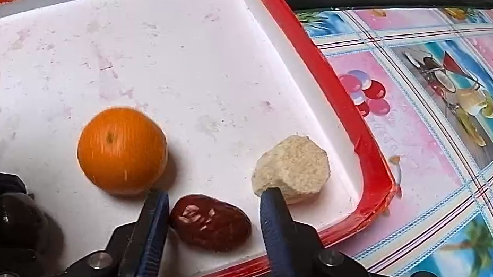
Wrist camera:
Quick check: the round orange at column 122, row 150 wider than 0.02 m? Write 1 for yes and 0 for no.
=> 1
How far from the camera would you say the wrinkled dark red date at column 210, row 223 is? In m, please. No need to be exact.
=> approx. 0.12 m
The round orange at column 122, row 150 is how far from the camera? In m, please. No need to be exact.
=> approx. 0.12 m
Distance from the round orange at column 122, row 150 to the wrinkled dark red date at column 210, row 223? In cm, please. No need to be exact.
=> approx. 4 cm
